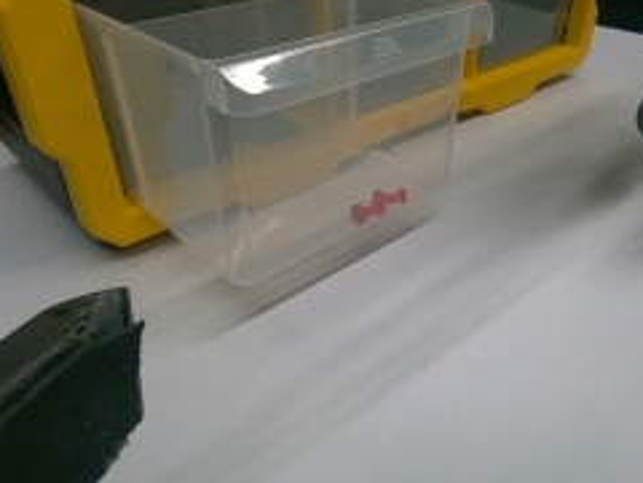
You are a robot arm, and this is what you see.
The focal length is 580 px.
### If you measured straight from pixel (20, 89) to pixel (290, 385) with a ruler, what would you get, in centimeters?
approximately 14.1 centimeters

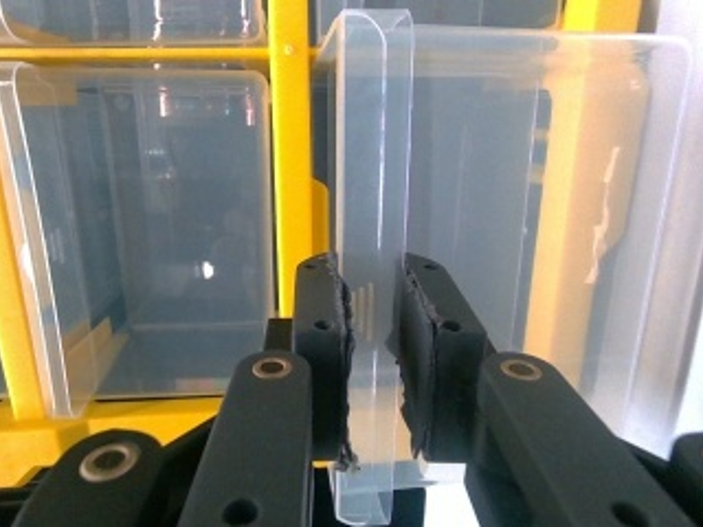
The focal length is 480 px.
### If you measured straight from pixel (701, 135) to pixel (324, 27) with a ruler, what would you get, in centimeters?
approximately 10.6 centimeters

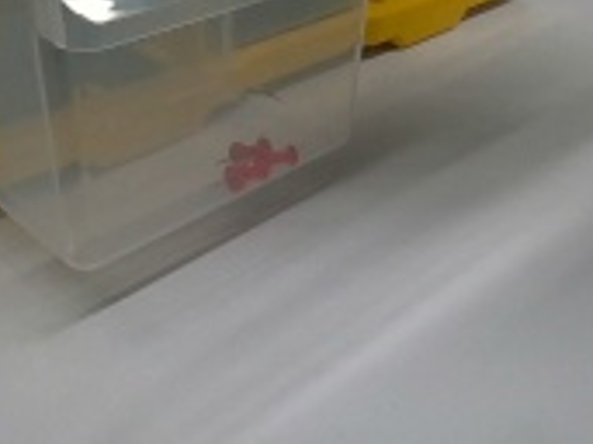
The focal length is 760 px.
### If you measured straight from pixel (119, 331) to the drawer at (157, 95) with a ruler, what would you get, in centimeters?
approximately 7.1 centimeters

